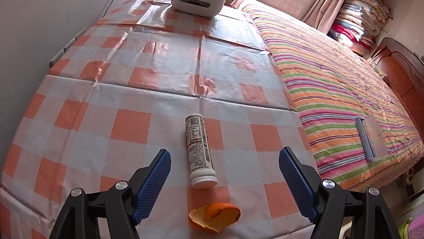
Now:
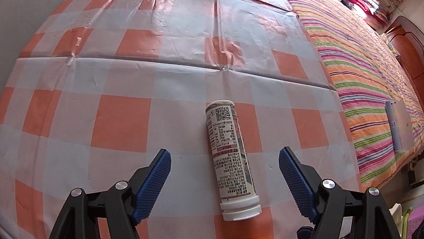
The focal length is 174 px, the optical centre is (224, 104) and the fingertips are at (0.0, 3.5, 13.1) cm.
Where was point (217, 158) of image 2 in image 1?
[189, 146]
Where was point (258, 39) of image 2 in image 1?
[230, 76]
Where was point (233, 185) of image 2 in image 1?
[197, 161]
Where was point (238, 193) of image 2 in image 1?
[200, 166]
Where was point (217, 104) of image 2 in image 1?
[191, 116]
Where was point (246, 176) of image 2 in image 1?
[206, 157]
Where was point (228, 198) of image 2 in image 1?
[194, 169]
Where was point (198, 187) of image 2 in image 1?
[177, 168]
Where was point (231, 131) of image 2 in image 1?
[199, 130]
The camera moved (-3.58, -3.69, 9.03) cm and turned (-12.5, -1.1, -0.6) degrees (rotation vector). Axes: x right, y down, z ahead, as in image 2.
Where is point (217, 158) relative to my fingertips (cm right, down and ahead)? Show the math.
Match in image 1: (189, 146)
Lens distortion: small
With the camera's turn undone = (189, 146) rotated by (12.5, 1.1, 0.6) degrees = (193, 107)
Disparity in y = 107 - 158 = -51 px
Pixels from centre = 107 - 104 = 3 px
Depth = (focal length * move down - pixels from centre * move ahead) / disparity = (174 * (-3.69) - 3 * 9.03) / (-51) = (-642.06 - 27.09) / (-51) = -669.15 / (-51) = 13.1 cm
Right of the camera ≈ -0.6 cm
Down from the camera ≈ 4.2 cm
From the fingertips = (right, down, depth) - fingertips = (-0.6, 4.2, 13.1) - (0.0, 3.5, 13.1) = (-0.6, 0.7, 0.0) cm
Would the fingertips close on that exact spot? yes
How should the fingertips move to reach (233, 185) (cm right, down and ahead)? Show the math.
Match in image 1: (197, 161)
Lens distortion: small
With the camera's turn undone = (197, 161) rotated by (12.5, 1.1, 0.6) degrees = (201, 121)
Disparity in y = 121 - 185 = -64 px
Pixels from centre = 121 - 104 = 17 px
Depth = (focal length * move down - pixels from centre * move ahead) / disparity = (174 * (-3.69) - 17 * 9.03) / (-64) = (-642.06 - 153.51) / (-64) = -795.57 / (-64) = 12.4 cm
Right of the camera ≈ 0.7 cm
Down from the camera ≈ 6.3 cm
From the fingertips = (right, down, depth) - fingertips = (0.7, 6.3, 12.4) - (0.0, 3.5, 13.1) = (0.7, 2.8, -0.7) cm
Would the fingertips close on that exact spot? no
